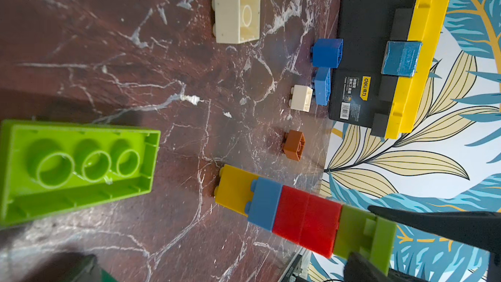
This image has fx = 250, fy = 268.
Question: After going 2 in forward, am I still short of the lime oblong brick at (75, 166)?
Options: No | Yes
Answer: No

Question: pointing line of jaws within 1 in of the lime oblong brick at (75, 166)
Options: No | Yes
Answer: No

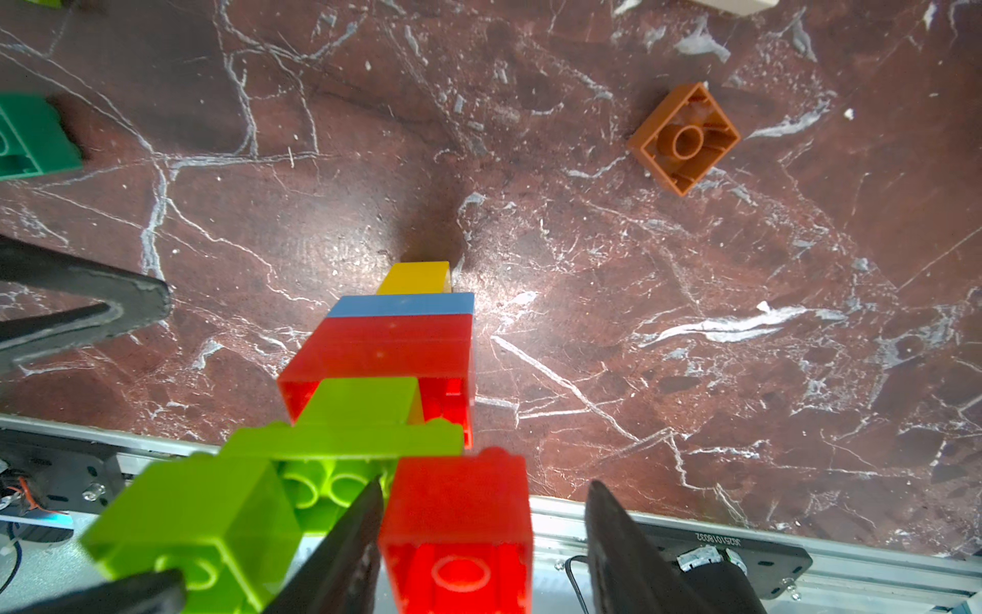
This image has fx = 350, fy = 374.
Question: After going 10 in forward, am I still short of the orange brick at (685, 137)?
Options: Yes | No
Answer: No

